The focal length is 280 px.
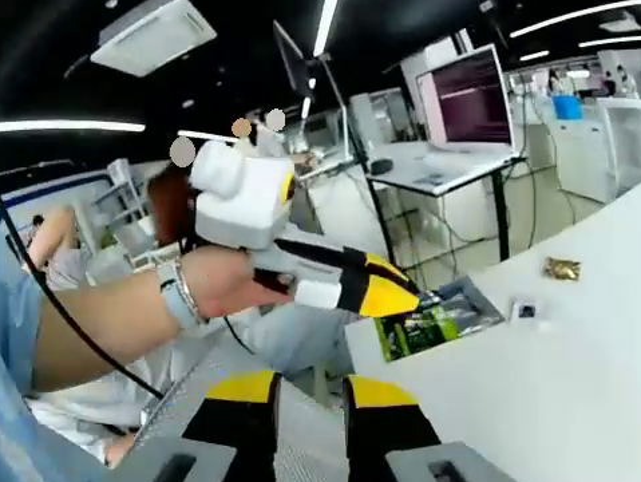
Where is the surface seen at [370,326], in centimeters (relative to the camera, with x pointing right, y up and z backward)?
(7.0, -11.9, -38.1)

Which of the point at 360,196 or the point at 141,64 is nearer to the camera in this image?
the point at 360,196

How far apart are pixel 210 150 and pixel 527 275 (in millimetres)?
433

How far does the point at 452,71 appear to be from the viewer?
1.828 ft

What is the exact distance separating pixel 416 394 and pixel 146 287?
0.277 m

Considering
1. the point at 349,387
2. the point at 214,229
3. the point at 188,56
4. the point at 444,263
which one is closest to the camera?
the point at 349,387

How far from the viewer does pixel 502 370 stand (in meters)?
0.224

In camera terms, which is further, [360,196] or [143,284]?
[360,196]

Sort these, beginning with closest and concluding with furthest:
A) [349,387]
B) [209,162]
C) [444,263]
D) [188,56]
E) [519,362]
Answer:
[349,387], [209,162], [519,362], [444,263], [188,56]

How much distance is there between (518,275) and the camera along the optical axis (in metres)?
0.350

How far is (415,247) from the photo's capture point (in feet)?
7.015

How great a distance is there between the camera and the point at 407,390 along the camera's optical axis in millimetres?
254

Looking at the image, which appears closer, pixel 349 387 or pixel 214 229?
pixel 349 387

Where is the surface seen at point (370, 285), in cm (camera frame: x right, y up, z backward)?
(3.7, -3.3, -20.8)

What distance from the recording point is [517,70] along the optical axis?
311.1 cm

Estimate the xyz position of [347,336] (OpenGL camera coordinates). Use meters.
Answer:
(0.038, -0.132, -0.375)

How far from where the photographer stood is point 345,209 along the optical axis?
169.6 cm

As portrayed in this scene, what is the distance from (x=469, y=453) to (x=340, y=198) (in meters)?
1.659

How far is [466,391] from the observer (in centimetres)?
22.2

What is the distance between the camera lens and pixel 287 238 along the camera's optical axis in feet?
0.803

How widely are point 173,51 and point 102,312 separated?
2.801 m

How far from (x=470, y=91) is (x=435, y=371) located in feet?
1.994

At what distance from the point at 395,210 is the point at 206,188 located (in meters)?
2.648
